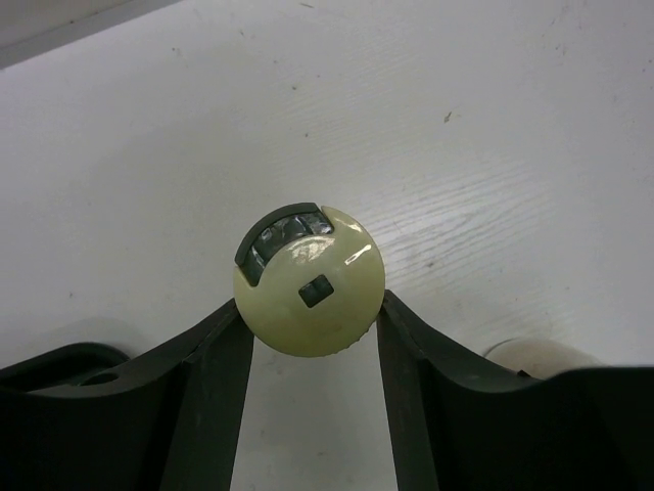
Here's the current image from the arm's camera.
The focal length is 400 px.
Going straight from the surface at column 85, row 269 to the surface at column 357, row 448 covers 19.4 cm.
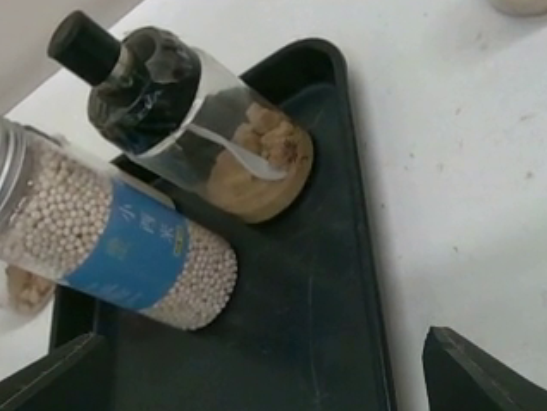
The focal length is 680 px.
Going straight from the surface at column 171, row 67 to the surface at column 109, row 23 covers 38.2 cm.
